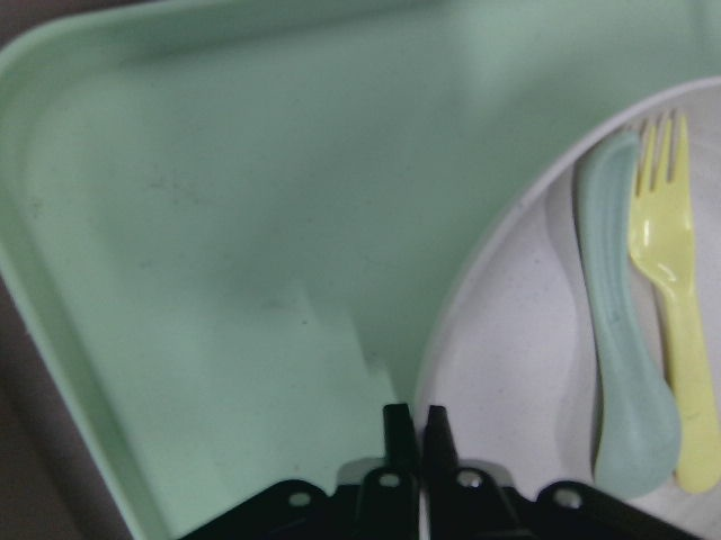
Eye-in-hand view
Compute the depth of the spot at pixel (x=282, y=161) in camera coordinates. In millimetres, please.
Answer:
167 millimetres
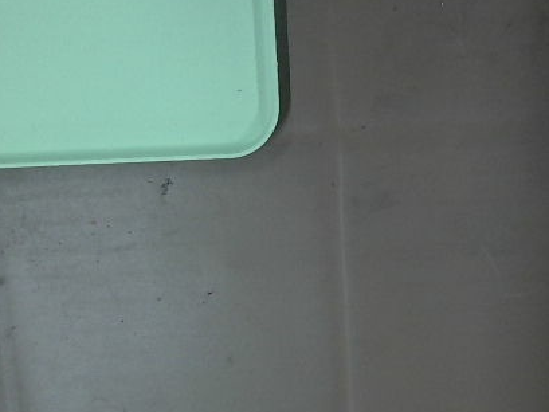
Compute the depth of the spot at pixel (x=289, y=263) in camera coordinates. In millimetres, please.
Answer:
443 millimetres
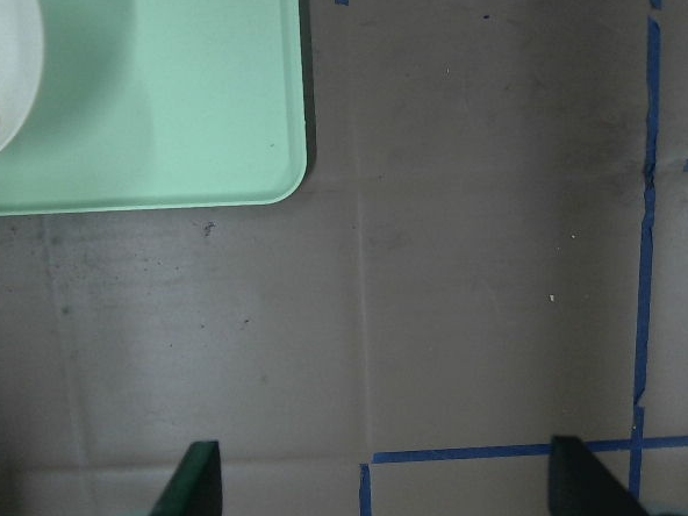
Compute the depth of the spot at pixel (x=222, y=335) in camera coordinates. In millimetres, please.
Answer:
448 millimetres
